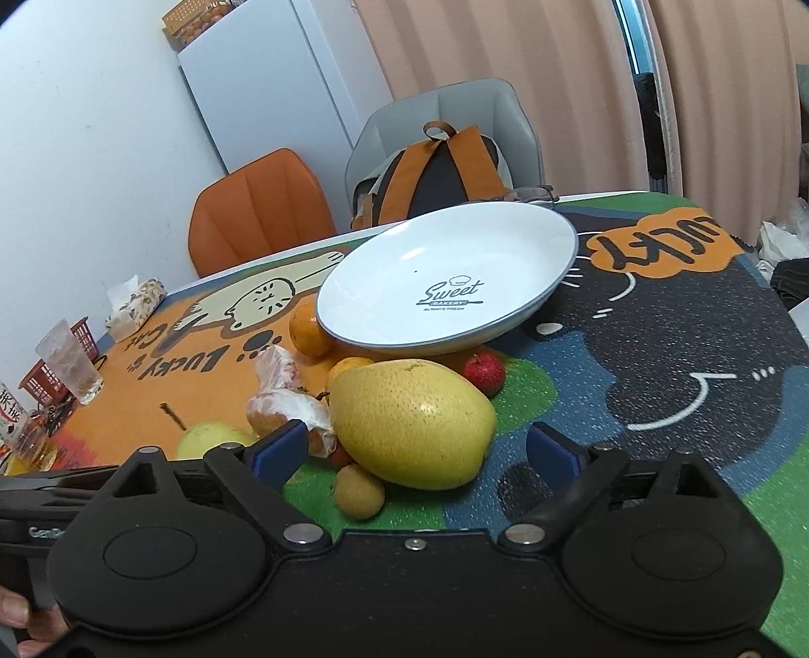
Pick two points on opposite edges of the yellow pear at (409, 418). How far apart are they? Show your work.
Real size ≈ 5.7 cm
Edge pixels: (394, 482), (424, 360)
Size in pixels = √((424 - 394)² + (482 - 360)²) = 126 px
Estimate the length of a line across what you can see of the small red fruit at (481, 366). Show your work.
Real size ≈ 2.4 cm
Edge pixels: (470, 357), (502, 385)
Size in pixels = √((502 - 470)² + (385 - 357)²) = 43 px
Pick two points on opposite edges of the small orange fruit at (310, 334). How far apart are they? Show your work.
Real size ≈ 4.7 cm
Edge pixels: (296, 303), (320, 356)
Size in pixels = √((320 - 296)² + (356 - 303)²) = 58 px
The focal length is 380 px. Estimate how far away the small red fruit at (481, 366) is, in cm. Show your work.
Distance = focal length × real size / size in pixels = 380 × 2.4 / 43 = 21.2 cm
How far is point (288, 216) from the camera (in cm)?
106.4
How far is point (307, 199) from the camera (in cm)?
101.6
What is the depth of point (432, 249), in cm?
35.2
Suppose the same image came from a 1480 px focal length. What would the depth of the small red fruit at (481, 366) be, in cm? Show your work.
Distance = focal length × real size / size in pixels = 1480 × 2.4 / 43 = 82.6 cm
